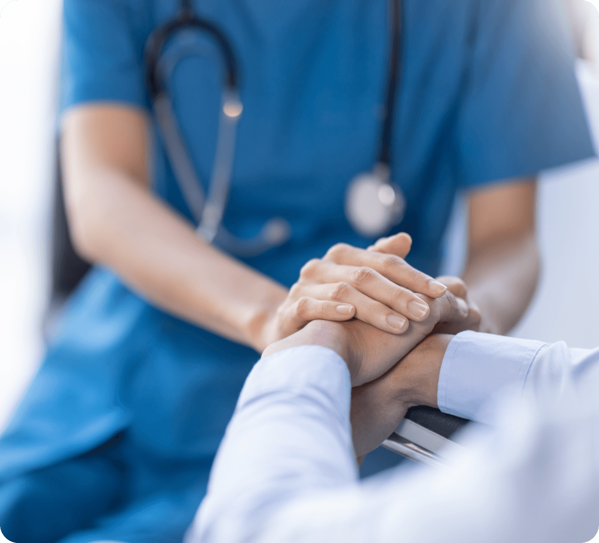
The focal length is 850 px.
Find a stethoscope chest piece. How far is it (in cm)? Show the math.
Pixel: (373, 203)
Opposite edges: (372, 237), (377, 164)
Apparent span = sqrt((377 - 372)^2 + (237 - 164)^2) = 73 px
Physical span: about 7.5 cm
Depth = focal length * physical span / apparent span = 850 * 7.5 / 73 = 87.3 cm
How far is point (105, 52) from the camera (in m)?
0.92
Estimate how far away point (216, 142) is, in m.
0.94
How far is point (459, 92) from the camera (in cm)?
92.2
